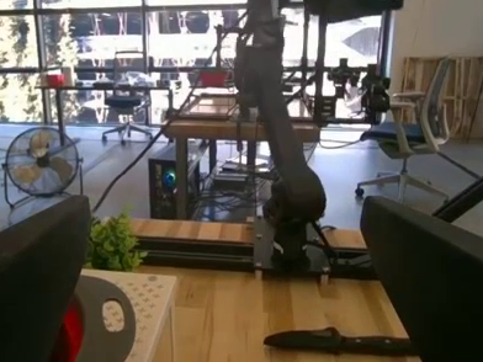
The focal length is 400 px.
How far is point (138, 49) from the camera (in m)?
4.586
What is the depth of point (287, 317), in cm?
56.7
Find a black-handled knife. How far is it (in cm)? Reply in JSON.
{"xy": [324, 341], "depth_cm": 50.3}
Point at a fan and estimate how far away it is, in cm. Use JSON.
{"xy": [42, 160], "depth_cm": 311.5}
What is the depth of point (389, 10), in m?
0.414
